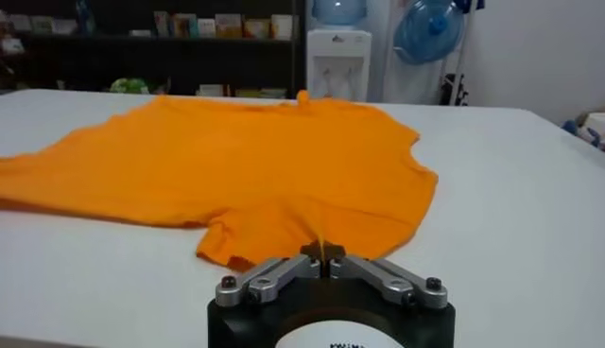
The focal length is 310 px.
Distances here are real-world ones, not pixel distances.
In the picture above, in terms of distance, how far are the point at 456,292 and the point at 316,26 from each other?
1544 mm

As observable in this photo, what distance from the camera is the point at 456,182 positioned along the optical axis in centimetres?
37.9

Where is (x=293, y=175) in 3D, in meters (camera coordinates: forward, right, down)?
(0.386, -0.015, 0.000)

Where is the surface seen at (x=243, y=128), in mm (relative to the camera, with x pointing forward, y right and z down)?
(524, -106, -80)

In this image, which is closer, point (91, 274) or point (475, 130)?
point (91, 274)

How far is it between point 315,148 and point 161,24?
1.76m

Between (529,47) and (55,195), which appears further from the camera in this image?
(529,47)

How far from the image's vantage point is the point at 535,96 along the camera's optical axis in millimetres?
1789

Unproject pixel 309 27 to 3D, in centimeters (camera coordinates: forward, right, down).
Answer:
(164.7, 1.9, -78.6)

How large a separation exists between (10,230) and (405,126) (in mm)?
531

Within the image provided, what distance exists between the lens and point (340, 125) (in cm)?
54.4

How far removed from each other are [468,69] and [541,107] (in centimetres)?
50.4

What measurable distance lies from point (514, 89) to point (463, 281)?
6.488 ft

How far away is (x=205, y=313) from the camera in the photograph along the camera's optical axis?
21.4 cm

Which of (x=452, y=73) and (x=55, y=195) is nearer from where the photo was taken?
(x=55, y=195)

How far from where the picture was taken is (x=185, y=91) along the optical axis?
77.01 inches

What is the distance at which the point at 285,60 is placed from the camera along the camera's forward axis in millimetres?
1791

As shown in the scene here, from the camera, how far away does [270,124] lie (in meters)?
0.54

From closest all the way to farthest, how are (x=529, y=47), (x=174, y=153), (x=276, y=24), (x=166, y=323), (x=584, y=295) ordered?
(x=166, y=323), (x=584, y=295), (x=174, y=153), (x=276, y=24), (x=529, y=47)

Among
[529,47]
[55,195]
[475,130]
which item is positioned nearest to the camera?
[55,195]

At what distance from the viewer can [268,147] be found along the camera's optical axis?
18.15 inches

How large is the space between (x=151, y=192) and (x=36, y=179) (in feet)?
0.49

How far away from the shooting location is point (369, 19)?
1.70 meters
